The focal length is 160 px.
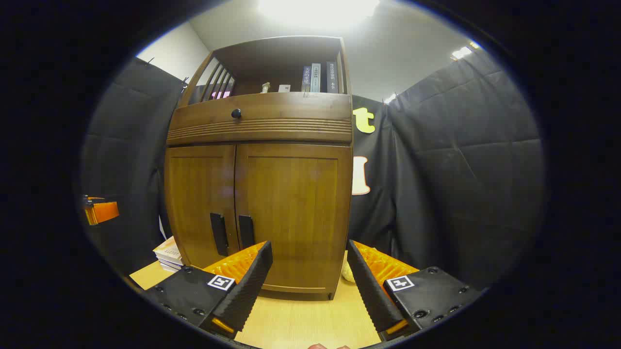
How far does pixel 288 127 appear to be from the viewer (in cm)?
33.7

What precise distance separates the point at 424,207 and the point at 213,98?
4.328 ft

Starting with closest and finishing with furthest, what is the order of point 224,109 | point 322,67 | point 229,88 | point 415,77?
point 224,109 → point 322,67 → point 229,88 → point 415,77

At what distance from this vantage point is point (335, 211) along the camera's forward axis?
349mm

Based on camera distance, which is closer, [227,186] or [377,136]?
[227,186]

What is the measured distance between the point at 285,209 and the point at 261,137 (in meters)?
0.197

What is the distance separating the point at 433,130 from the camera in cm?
66.6

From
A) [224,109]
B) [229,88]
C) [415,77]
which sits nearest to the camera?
[224,109]

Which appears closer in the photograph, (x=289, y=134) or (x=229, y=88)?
(x=289, y=134)

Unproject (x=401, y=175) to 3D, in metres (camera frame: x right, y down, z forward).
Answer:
(0.597, -0.023, 0.921)

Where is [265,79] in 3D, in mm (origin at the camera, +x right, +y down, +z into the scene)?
(-253, -608, 656)

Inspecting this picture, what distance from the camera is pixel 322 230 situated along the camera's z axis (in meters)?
0.353

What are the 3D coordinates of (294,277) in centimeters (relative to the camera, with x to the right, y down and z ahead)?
(-5.0, 32.4, 36.5)

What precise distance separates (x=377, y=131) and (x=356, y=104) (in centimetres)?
30.3

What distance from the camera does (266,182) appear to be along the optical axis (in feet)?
1.135

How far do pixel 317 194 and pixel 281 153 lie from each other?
0.430ft

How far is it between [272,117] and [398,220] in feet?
3.262

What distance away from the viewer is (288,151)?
341 mm

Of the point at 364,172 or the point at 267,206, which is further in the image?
the point at 364,172

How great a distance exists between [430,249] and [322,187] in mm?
910

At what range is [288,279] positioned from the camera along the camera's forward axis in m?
0.366

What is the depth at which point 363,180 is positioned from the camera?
104.5 centimetres

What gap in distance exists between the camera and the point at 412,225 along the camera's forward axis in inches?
31.63
